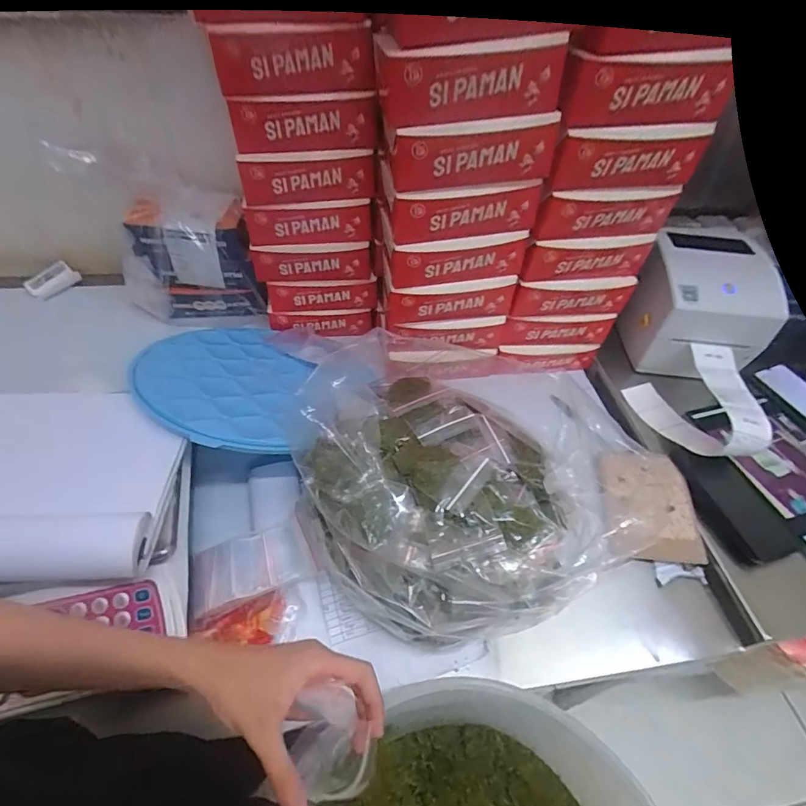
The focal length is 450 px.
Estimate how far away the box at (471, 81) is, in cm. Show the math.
Opposite edges: (375, 78), (562, 76)
True size: about 19.1 cm
Size in pixels = sqrt((562 - 375)^2 + (78 - 76)^2) = 187 px
Depth = focal length * true size / size in pixels = 450 * 19.1 / 187 = 46.0 cm
